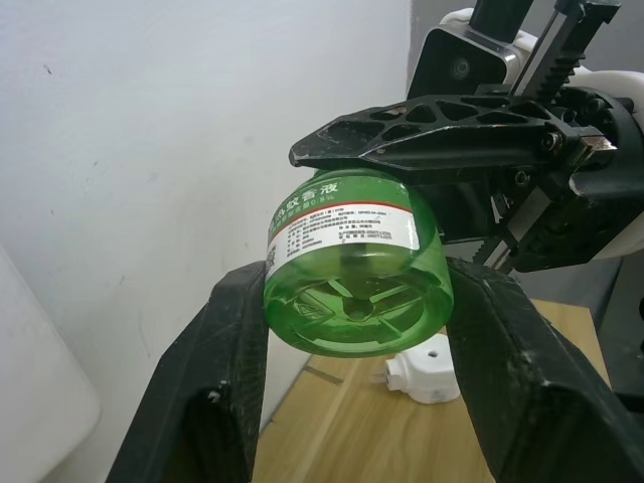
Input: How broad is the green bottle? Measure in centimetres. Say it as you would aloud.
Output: Four centimetres.
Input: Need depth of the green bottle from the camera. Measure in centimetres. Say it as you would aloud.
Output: Eight centimetres.
